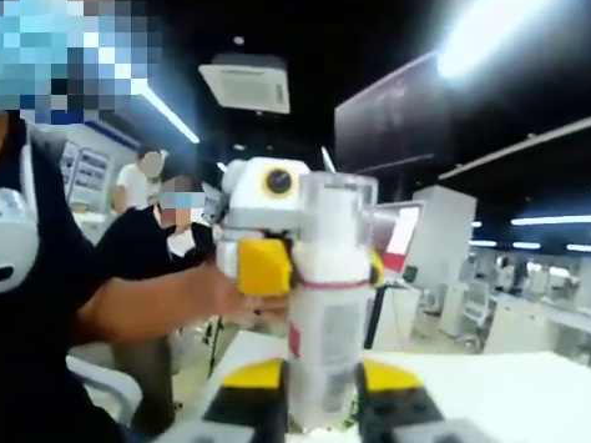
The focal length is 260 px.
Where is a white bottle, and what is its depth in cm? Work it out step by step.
Location: (328, 308)
Edges: (291, 299), (367, 304)
Apparent span = √((367 - 291)² + (304 - 299)²) = 76 px
Physical span ≈ 3.2 cm
Distance = focal length × physical span / apparent span = 260 × 3.2 / 76 = 10.9 cm
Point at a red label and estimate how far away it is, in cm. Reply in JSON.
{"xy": [294, 350], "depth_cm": 11.1}
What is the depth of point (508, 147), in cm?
261.1
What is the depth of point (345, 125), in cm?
100.7
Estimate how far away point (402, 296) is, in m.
2.118
